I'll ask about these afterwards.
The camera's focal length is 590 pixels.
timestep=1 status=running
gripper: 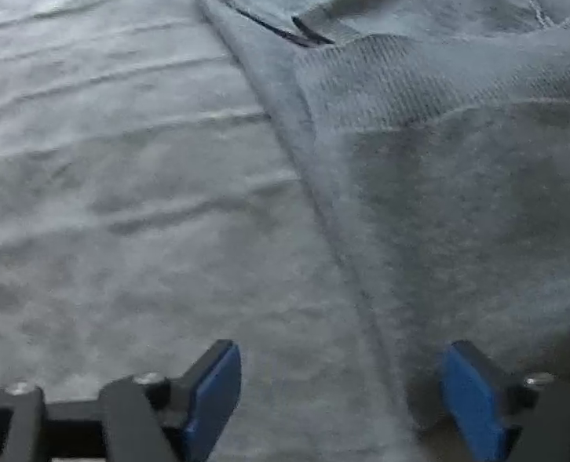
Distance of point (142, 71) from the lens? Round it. 13 inches
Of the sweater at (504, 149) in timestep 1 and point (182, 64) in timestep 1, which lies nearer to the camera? the sweater at (504, 149) in timestep 1
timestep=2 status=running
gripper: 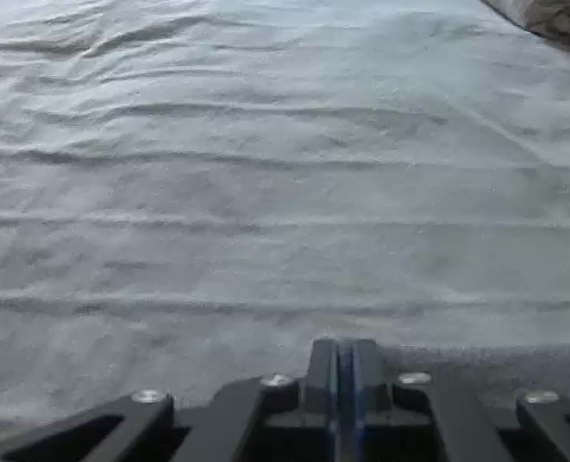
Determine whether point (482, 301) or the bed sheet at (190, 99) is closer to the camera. point (482, 301)
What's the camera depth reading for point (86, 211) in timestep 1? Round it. 10 inches
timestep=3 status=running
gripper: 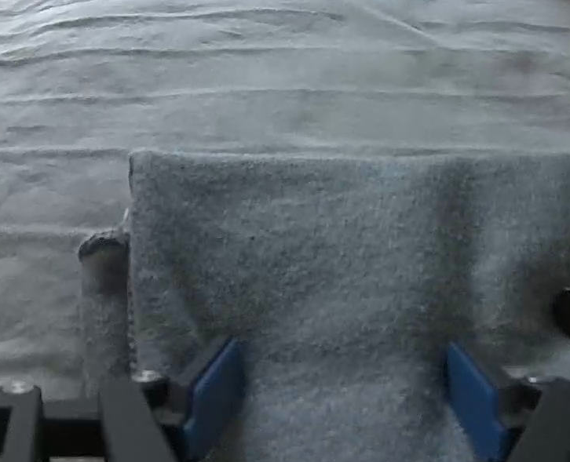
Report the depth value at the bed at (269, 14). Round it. 16 inches
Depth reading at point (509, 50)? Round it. 16 inches
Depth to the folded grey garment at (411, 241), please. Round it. 7 inches
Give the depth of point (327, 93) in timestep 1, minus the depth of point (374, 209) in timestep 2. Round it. -2 inches
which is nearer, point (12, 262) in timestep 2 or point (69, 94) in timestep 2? point (12, 262) in timestep 2
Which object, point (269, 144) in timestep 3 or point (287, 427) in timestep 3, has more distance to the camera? point (269, 144) in timestep 3
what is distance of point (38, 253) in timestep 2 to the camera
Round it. 10 inches
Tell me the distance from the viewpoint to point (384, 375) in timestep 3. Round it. 6 inches
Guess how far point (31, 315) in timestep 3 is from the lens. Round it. 8 inches
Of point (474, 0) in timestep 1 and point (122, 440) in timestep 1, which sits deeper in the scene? point (474, 0) in timestep 1
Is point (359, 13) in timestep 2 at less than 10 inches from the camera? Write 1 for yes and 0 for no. 0
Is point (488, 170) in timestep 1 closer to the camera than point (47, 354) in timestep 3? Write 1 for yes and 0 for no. 0
